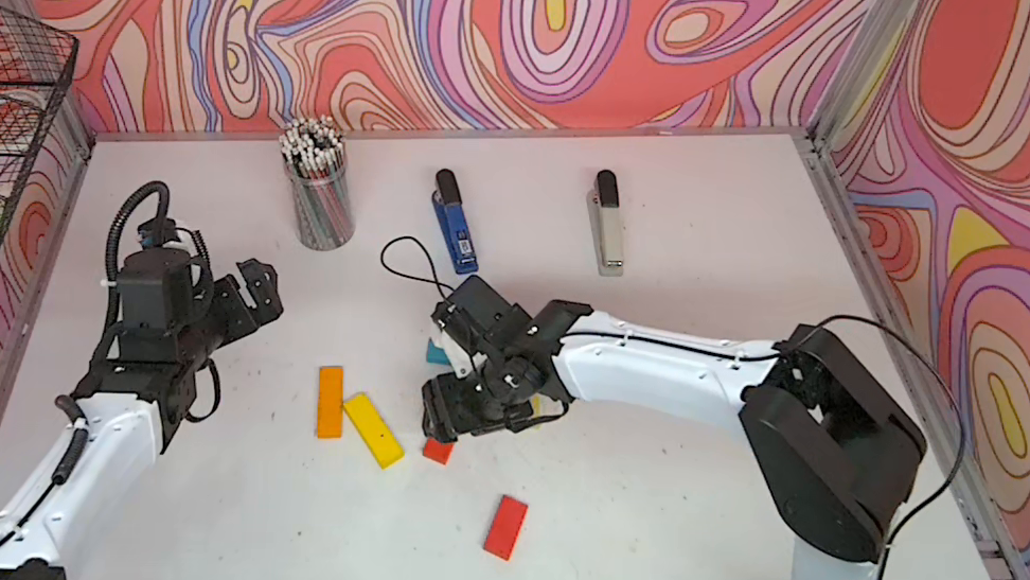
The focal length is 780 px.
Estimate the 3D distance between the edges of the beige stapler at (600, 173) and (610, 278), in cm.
15.0
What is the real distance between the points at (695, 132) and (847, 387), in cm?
82.2
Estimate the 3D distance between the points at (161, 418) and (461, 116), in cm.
76.5
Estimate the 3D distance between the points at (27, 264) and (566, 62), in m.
0.842
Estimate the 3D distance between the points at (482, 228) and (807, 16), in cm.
55.8
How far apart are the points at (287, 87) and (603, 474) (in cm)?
71.5
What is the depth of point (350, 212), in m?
1.111
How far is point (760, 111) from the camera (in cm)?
125.3
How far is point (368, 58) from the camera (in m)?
1.159
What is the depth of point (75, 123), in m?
1.215
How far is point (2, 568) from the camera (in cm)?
43.4
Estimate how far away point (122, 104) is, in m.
1.220
